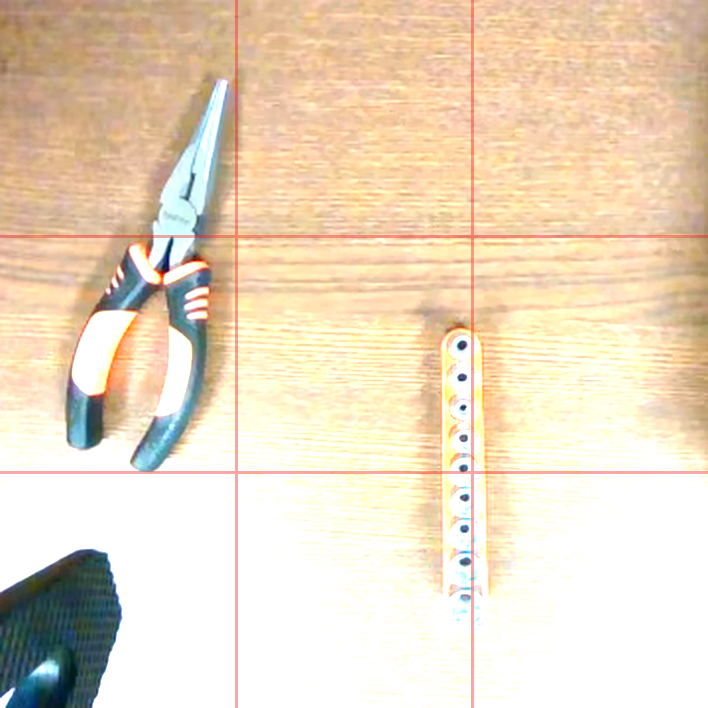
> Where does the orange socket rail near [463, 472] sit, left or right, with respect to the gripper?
Right
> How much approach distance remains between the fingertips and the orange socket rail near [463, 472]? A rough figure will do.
Approx. 145 mm
